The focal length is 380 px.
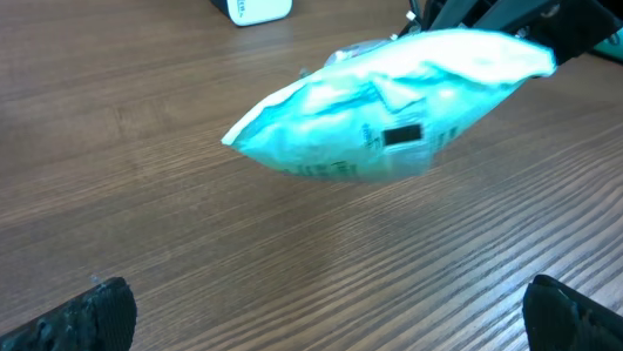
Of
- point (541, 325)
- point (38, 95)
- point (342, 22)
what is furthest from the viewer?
point (342, 22)

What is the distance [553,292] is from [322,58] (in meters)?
0.386

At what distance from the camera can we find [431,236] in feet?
0.898

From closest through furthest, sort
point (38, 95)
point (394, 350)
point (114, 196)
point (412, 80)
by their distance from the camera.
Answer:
point (412, 80), point (394, 350), point (114, 196), point (38, 95)

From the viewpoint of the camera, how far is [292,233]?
0.266m

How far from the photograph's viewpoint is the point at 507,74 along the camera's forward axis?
0.356 feet

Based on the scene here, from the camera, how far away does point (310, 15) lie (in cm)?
50.2

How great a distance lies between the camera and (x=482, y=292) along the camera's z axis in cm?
24.6

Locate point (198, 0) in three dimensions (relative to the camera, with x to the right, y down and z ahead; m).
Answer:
(-0.148, -0.231, 0.502)

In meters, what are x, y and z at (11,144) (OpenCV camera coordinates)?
(-0.230, -0.024, 0.302)

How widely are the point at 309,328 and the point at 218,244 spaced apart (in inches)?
3.15

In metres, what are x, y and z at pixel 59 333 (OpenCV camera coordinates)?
(-0.046, 0.029, 0.072)

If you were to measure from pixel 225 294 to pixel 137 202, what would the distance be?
0.096 metres

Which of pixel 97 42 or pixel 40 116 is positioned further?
pixel 97 42

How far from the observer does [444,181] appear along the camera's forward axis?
31.2 cm

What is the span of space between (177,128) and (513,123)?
0.323 m

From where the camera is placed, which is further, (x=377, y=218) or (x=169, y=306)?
(x=377, y=218)

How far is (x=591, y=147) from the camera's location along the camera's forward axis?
36.1 cm

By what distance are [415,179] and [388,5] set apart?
1.156 feet

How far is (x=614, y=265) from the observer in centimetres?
26.8

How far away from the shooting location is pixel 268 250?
0.838ft

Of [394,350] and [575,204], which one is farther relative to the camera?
[575,204]
